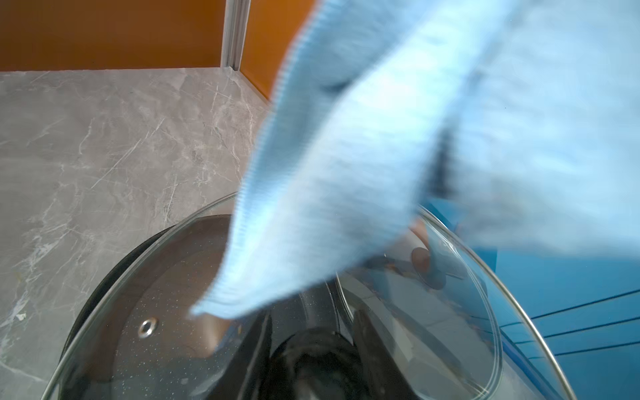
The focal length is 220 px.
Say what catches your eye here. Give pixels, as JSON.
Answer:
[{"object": "cloth", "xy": [363, 166]}]

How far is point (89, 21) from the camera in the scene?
0.440 metres

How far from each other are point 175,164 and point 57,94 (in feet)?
0.755

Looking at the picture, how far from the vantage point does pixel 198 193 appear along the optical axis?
1.269 ft

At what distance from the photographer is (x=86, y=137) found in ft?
1.201

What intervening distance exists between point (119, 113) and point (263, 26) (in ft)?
1.300

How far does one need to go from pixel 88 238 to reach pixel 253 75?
563 millimetres

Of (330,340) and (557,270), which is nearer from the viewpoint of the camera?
(330,340)

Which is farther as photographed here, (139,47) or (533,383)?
(139,47)

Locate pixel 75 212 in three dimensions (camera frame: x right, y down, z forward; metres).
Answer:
(-0.319, 0.022, 0.300)

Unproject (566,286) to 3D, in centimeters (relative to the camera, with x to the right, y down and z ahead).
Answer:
(43.1, 14.4, 38.0)

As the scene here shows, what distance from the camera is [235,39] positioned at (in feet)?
2.117

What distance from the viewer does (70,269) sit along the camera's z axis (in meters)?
0.265

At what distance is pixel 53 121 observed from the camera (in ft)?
1.176

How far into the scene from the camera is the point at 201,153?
1.440 ft

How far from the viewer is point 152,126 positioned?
429 millimetres

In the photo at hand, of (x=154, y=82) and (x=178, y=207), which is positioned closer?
(x=178, y=207)

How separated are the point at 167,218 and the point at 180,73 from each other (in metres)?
0.392
